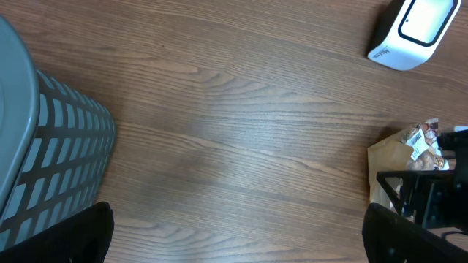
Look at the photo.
**Question:** Sideways adjustment for the label at pixel (417, 142)? Use a full sentence.
**Answer:** I need to move sideways to line up with the label at pixel (417, 142), and the move is 297 mm to the right.

**Question:** If the hand keeps moving straight where it points, how far until the fingertips are level with the label at pixel (417, 142)? Use a full sentence.
**Answer:** The gripper's remaining advance to be level with the label at pixel (417, 142) is 268 mm.

